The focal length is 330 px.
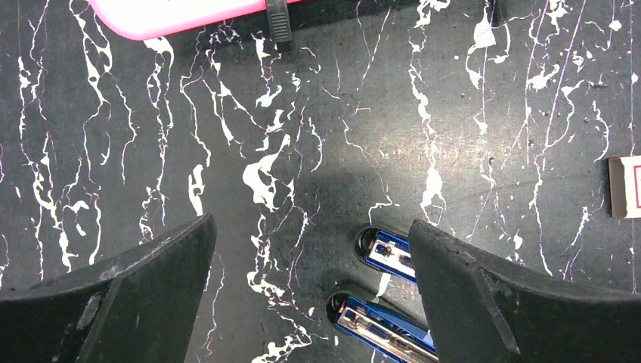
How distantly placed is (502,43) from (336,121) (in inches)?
4.87

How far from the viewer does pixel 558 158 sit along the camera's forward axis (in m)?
0.22

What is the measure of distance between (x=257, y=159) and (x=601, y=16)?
250 mm

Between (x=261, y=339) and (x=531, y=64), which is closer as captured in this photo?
(x=531, y=64)

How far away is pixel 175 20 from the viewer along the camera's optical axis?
0.678ft

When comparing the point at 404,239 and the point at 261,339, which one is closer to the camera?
the point at 404,239

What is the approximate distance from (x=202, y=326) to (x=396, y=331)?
0.15 meters

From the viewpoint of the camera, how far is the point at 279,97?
244 millimetres

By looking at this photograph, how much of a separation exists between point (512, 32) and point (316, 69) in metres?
0.14

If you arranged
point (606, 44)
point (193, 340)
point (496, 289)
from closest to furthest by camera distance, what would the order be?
point (496, 289) → point (606, 44) → point (193, 340)

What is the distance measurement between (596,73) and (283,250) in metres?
0.24

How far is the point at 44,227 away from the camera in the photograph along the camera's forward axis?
279 millimetres

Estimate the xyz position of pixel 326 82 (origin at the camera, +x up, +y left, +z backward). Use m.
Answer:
(0.075, -0.009, -0.239)

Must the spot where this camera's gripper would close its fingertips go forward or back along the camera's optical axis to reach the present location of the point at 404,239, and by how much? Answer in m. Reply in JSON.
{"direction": "forward", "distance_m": 0.061}

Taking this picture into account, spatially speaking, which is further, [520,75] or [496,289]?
[520,75]

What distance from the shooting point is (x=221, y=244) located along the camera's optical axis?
0.26 metres

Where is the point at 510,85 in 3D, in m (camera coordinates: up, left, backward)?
(0.067, -0.133, -0.220)

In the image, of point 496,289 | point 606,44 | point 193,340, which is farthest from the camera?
point 193,340

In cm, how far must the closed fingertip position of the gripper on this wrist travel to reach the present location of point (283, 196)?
10.0

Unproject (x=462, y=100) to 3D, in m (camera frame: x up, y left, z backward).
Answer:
(0.058, -0.103, -0.225)

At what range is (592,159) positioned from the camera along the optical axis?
0.701 ft

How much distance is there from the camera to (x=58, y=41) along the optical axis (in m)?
0.27

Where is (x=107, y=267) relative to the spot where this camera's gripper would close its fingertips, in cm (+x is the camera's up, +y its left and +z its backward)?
(-0.5, 5.4, 6.1)

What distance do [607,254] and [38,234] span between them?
1.442 feet

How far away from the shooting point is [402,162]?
0.763 ft

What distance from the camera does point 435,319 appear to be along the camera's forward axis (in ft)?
0.38

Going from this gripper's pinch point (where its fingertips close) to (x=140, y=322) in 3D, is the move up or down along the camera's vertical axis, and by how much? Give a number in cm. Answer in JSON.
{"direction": "down", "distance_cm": 2.0}
